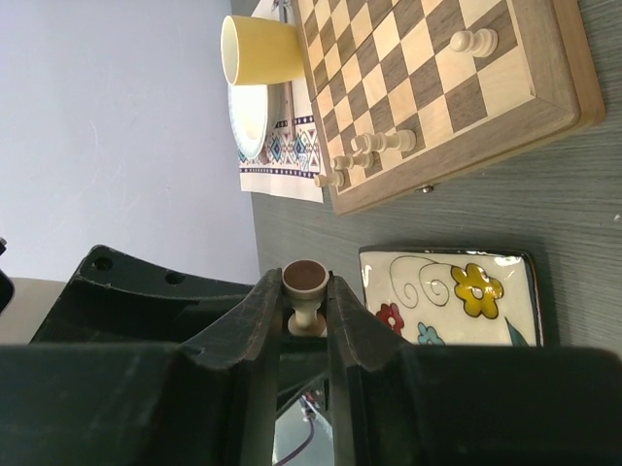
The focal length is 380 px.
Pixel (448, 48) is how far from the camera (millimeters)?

Depth: 263 mm.

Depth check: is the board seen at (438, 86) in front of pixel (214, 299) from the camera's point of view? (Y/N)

N

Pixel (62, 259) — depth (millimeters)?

Pixel (62, 259) sits about 766 mm away.

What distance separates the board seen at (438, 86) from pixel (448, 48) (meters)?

It comes to 0.026 m.

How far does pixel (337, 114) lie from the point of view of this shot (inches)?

16.2 in or so.

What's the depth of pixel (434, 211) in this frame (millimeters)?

I'd say 337 mm.

